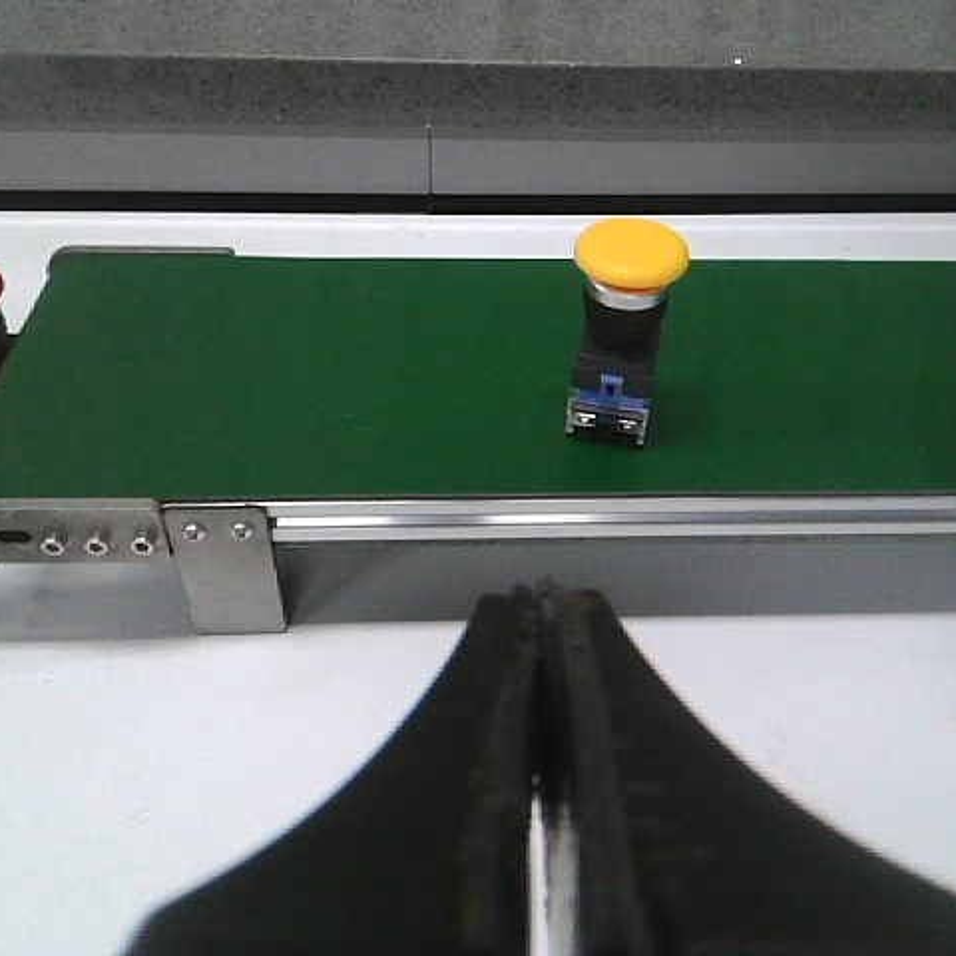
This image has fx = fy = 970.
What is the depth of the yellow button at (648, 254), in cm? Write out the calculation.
Real size: about 3.7 cm
Endpoints: (576, 254), (688, 254)
Size in the image = 688 - 576 = 112 px
Depth = focal length * real size / size in the image = 970 * 3.7 / 112 = 32.0 cm
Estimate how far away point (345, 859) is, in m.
0.064
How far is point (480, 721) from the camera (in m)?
0.086
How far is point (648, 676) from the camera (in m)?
0.094
